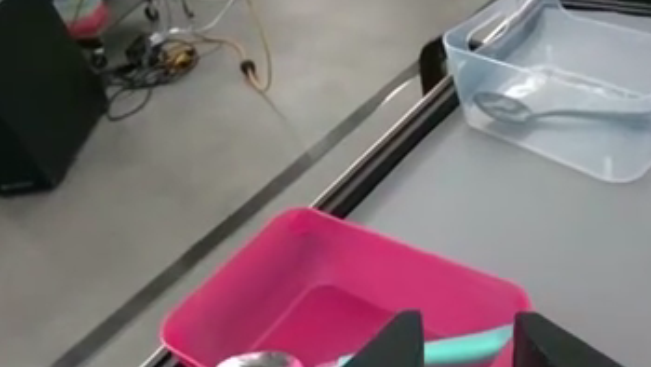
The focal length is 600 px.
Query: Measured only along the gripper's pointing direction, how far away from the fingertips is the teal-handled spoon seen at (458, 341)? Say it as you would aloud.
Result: twenty centimetres
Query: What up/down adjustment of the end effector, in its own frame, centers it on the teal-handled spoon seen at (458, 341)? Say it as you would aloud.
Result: down by twelve centimetres
